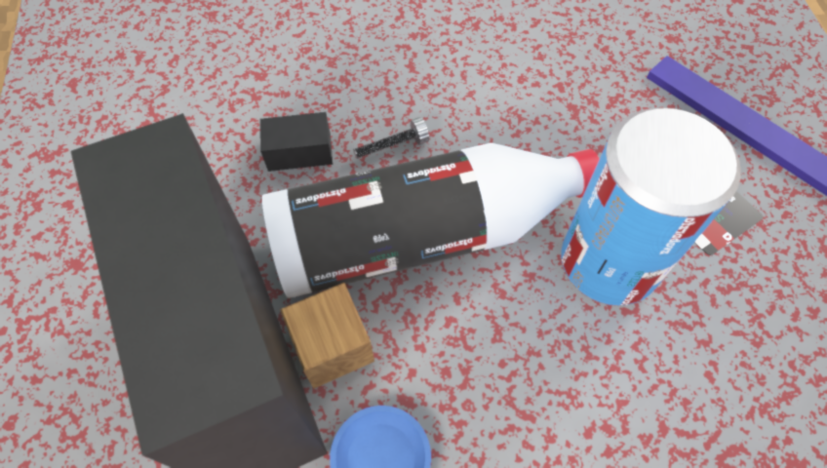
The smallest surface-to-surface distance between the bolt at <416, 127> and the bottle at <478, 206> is 0.039 m.
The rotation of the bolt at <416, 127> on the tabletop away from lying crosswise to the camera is 24°.
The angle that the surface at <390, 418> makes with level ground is 51°.
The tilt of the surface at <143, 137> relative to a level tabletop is 0°.
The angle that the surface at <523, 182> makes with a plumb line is 56°.
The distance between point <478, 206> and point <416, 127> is 0.105 m.
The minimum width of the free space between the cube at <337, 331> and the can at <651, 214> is 0.136 m.
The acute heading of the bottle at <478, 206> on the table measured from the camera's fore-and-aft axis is 75°.
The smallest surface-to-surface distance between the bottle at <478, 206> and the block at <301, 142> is 0.042 m.
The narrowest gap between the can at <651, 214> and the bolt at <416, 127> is 0.119 m.
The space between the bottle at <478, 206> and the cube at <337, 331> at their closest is 0.005 m.
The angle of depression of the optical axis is 62°.
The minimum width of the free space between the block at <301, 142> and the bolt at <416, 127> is 0.016 m.
